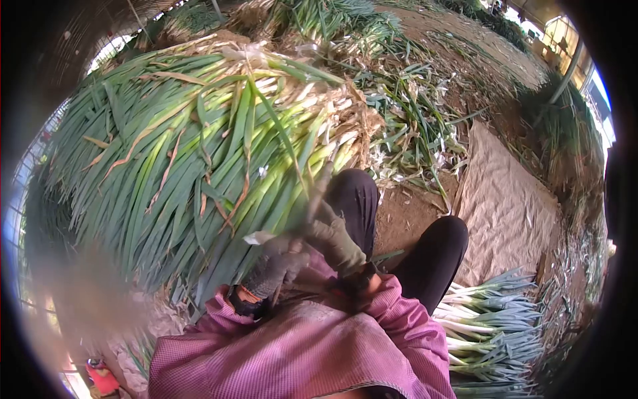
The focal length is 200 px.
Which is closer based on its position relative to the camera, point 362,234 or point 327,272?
point 327,272

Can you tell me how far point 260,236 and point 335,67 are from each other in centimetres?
131.7

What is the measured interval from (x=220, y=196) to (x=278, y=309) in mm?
269

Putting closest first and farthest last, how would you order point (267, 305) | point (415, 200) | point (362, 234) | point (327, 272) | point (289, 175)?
1. point (267, 305)
2. point (327, 272)
3. point (362, 234)
4. point (289, 175)
5. point (415, 200)

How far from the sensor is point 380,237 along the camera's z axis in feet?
2.88

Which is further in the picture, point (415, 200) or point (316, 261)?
point (415, 200)

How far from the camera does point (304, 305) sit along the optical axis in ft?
1.05

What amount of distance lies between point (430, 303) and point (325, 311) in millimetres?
285

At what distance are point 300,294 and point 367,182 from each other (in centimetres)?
31.9

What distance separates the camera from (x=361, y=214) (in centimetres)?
49.1

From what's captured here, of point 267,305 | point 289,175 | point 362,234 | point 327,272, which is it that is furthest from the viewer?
point 289,175

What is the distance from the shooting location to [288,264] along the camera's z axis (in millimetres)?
306

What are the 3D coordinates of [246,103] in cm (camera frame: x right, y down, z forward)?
(-17.9, -25.4, 50.8)

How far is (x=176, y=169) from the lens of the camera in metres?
0.43

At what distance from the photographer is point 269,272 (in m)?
0.30

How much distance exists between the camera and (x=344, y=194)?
498 mm

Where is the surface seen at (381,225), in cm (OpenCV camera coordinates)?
(32.7, 14.2, 90.0)

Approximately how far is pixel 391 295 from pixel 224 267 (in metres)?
0.42

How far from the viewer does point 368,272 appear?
340 mm

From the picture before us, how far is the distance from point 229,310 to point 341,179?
38.6 cm

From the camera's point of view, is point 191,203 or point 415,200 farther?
point 415,200

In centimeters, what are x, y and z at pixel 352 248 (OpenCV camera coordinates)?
(7.4, 9.6, 34.7)

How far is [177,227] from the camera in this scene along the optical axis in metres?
0.43
